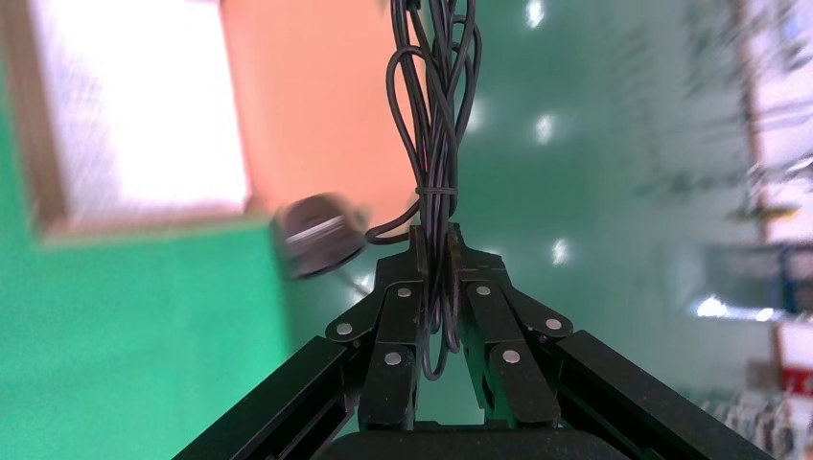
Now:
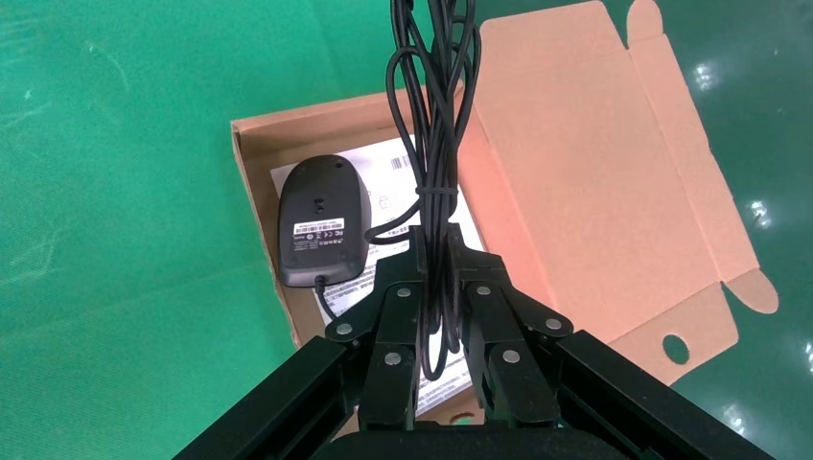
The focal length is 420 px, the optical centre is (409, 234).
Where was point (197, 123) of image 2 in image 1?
out of view
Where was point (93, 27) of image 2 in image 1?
out of view
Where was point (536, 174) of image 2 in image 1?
[303, 51]
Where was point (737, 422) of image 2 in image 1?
hidden
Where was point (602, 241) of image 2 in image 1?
[345, 120]
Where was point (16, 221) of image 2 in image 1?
out of view
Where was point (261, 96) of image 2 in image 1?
out of view
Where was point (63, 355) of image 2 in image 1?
out of view
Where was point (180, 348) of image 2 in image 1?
out of view
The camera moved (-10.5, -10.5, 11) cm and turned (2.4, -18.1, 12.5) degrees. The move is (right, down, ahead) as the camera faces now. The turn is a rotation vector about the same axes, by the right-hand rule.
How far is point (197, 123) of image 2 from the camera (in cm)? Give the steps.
Match in image 1: out of view, so can't triangulate
Depth by eye ≈ 30.9 cm
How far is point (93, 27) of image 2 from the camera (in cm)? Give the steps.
Match in image 1: out of view, so can't triangulate
Depth by eye ≈ 29.6 cm
